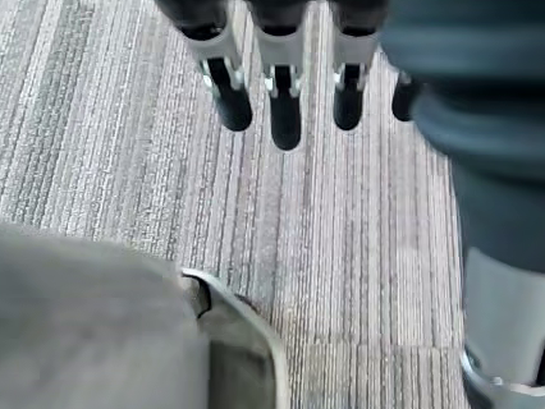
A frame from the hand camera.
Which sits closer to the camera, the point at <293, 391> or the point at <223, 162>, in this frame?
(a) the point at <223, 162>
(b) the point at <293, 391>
b
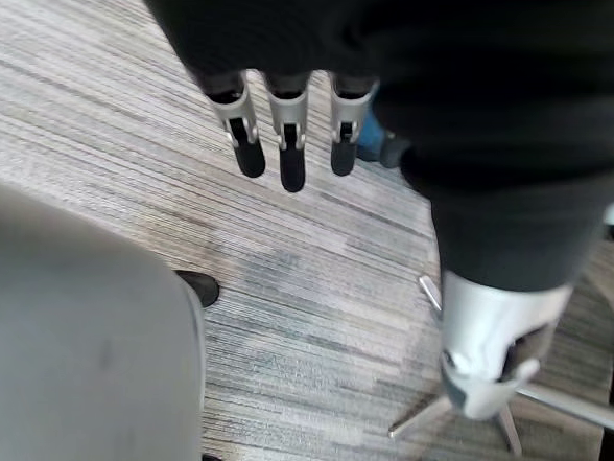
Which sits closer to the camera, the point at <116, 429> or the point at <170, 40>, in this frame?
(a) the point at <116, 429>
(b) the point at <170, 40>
b
